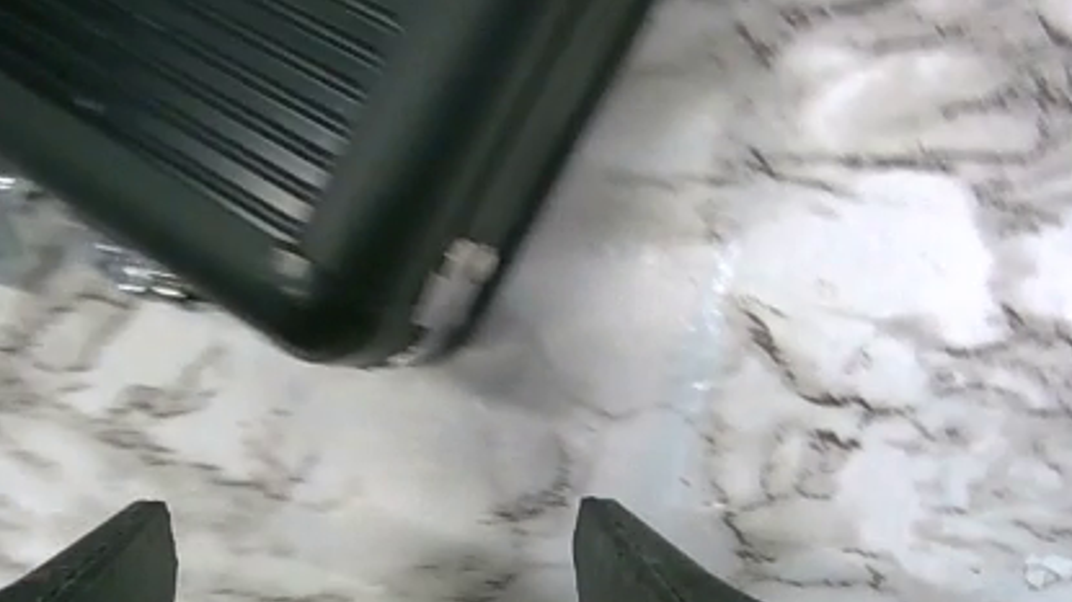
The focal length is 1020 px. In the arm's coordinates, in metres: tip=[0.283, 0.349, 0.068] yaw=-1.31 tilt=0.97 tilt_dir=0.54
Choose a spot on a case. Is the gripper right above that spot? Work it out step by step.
Case: pixel (295, 24)
Spot straight below the gripper: (481, 505)
Error right in the image: about -0.003 m
Error up in the image: about 0.069 m
Image right, in the arm's axes = (cos(yaw), sin(yaw)) = (cos(-1.31), sin(-1.31)) = (0.258, -0.966)
Image up, in the arm's axes = (-sin(yaw), cos(yaw)) = (0.966, 0.258)
Move = error right * image right + error up * image up = -0.003 * (0.258, -0.966) + 0.069 * (0.966, 0.258) = (0.066, 0.021) m
New position = tip + move = (0.283, 0.349) + (0.066, 0.021) = (0.349, 0.370) m
Length of the move = sqrt(0.066^2 + 0.021^2) = 0.069 m
Lined up (within 0.02 m)? 0.069 >= 0.02, so no
